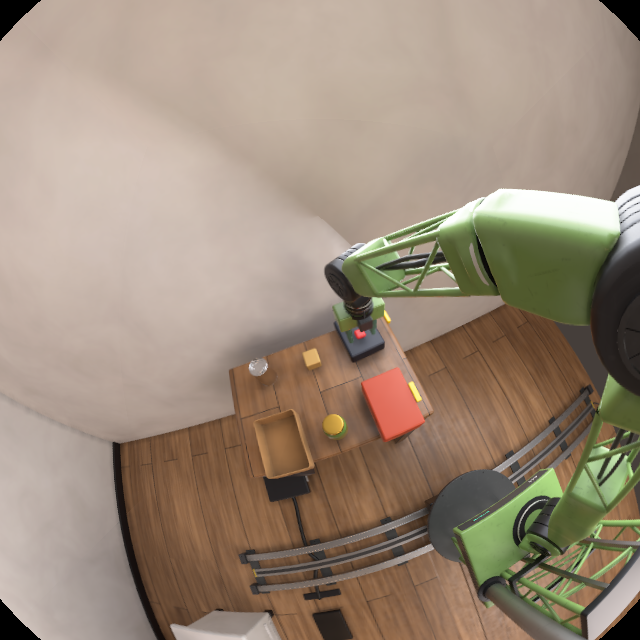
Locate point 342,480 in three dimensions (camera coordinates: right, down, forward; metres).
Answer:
(0.127, 0.907, 1.248)

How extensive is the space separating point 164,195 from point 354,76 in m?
0.515

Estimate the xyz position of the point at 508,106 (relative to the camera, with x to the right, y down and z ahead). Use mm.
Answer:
(613, -694, 456)

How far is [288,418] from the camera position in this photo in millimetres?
744

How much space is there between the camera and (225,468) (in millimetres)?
1380

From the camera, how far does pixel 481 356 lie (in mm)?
1474

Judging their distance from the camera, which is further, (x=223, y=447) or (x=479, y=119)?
(x=223, y=447)

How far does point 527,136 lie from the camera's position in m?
0.551

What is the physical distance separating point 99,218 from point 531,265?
2.586 ft

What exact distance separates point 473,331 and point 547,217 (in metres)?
1.749

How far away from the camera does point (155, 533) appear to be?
3.658 ft

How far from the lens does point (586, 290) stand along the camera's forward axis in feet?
0.334

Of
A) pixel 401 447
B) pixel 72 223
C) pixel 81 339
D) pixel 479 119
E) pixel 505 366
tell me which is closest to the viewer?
pixel 72 223

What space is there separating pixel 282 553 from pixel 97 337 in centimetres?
142.6

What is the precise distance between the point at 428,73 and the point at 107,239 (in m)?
0.925

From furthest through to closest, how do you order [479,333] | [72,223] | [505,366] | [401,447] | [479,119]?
[479,333], [505,366], [401,447], [479,119], [72,223]

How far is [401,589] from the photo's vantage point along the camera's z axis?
789 mm

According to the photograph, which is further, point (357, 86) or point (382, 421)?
point (382, 421)

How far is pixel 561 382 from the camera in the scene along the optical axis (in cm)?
120.1

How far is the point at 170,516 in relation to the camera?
1.198m

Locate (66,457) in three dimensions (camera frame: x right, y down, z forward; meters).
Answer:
(-1.787, 0.969, 0.967)

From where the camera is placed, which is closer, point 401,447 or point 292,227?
point 292,227

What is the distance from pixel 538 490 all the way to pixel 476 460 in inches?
32.48
